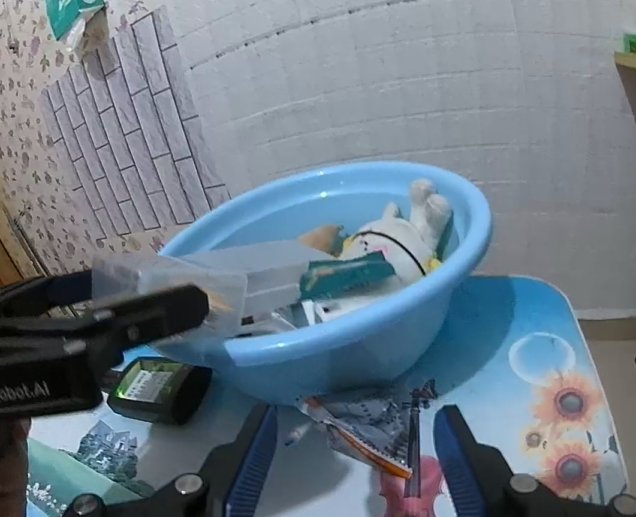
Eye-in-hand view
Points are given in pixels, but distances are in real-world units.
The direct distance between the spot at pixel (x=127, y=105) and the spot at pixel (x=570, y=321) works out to 1043 mm.
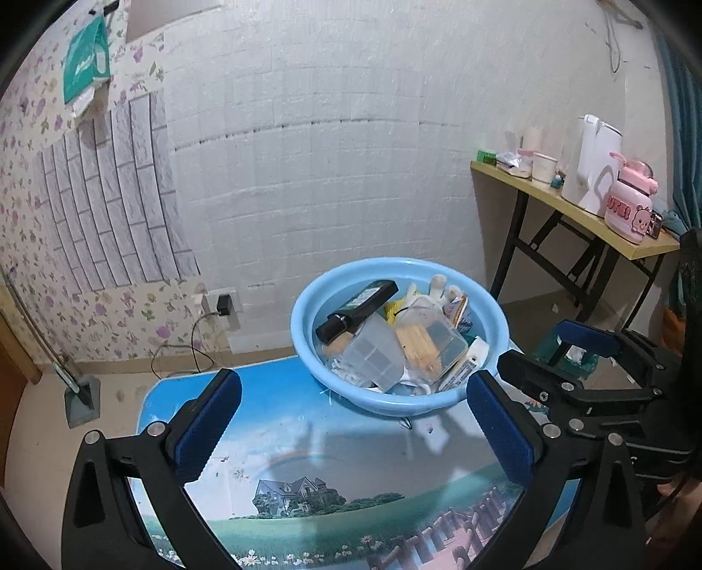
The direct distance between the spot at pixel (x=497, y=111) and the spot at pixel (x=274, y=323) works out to 1077 mm.
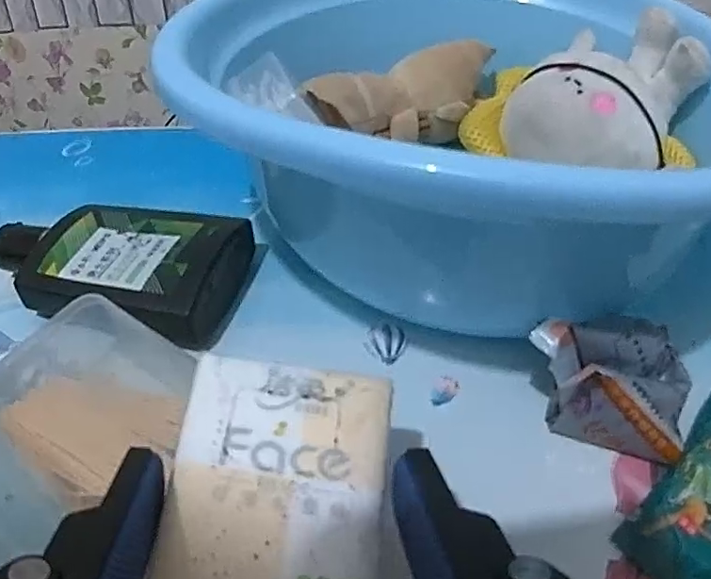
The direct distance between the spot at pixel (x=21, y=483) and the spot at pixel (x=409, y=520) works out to 107 mm.
